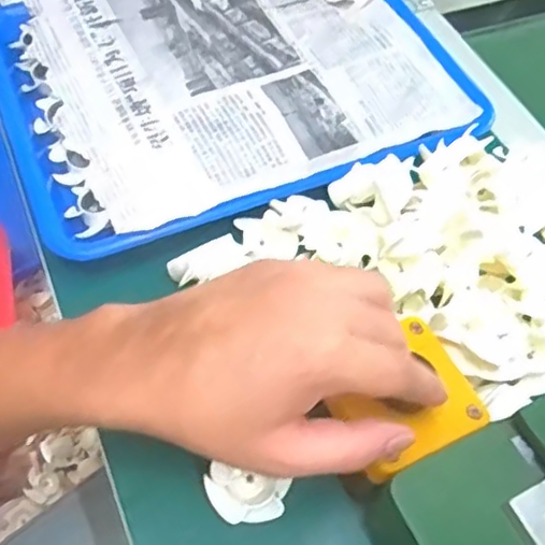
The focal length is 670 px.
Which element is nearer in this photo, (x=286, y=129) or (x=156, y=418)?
(x=156, y=418)

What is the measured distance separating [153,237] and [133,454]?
13.1 centimetres

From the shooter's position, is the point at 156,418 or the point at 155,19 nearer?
the point at 156,418

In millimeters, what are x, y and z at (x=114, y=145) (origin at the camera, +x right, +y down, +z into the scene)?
(-107, -86, 446)

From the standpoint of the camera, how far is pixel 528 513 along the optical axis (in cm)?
30.3

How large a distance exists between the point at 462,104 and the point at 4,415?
0.39 metres

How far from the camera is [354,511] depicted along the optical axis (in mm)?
363

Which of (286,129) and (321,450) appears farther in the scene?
(286,129)

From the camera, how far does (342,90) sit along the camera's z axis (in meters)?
0.49

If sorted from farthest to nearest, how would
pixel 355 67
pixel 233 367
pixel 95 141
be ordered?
pixel 355 67 > pixel 95 141 > pixel 233 367

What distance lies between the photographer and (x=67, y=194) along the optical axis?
0.44m

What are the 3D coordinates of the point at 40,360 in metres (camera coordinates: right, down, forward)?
(-0.096, 0.036, 0.274)

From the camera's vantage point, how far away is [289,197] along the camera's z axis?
1.437 feet

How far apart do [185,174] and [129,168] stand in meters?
0.04

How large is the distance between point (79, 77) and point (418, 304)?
0.30 m

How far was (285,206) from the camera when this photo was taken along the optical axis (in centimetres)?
43.9

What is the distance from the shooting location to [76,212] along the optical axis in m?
0.43

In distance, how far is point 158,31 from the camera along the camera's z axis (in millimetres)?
515

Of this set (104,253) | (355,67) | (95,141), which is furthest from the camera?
(355,67)

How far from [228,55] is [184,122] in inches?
3.06

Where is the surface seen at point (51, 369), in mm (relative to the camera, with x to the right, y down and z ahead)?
(-90, 39, 269)

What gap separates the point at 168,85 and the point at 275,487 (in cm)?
29.2

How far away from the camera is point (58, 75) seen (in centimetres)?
48.1
